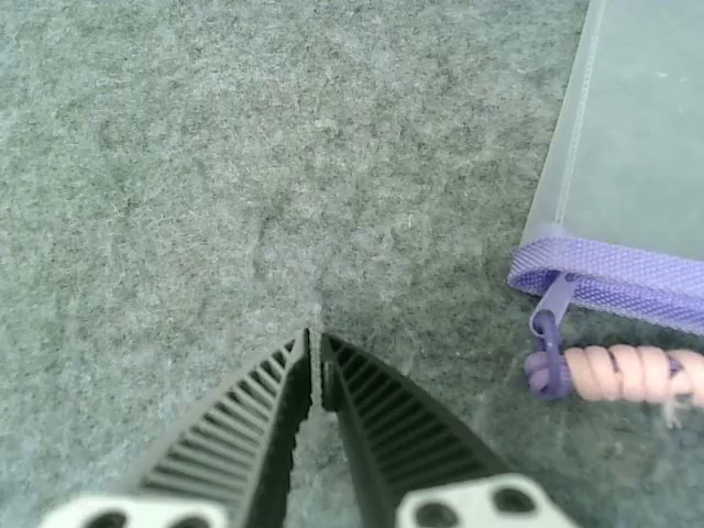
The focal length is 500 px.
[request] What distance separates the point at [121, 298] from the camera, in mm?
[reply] Depth: 171mm.
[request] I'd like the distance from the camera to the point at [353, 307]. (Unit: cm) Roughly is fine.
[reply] Somewhere near 17cm.
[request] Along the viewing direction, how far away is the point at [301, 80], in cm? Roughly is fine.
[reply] It's about 20cm away.
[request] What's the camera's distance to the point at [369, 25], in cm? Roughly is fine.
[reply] 21cm from the camera.
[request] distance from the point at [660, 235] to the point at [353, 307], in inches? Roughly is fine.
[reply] Estimated: 4in.
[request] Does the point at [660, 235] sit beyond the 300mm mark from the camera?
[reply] Nope.
